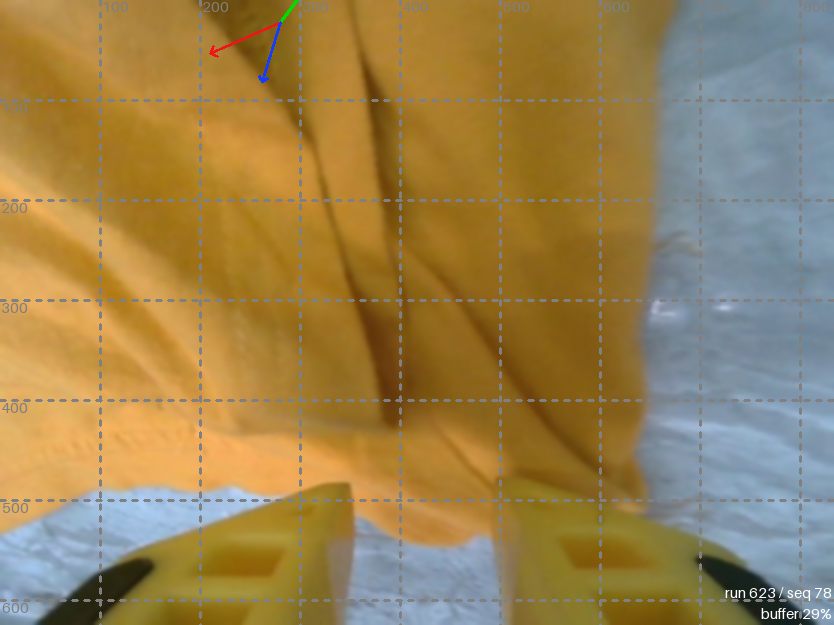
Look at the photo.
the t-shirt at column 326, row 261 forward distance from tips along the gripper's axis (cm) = 2.5
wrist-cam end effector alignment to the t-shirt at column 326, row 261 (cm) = 1.9 to the left, 3.9 up
